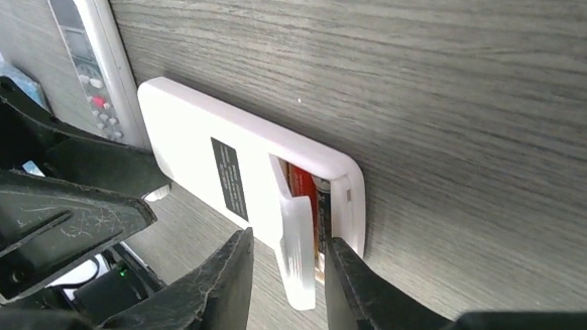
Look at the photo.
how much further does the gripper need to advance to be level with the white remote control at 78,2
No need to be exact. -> 14 cm
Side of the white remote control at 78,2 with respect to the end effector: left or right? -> Left
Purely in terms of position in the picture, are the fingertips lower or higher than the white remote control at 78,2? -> Lower
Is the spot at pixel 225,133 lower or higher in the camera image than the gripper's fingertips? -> Higher
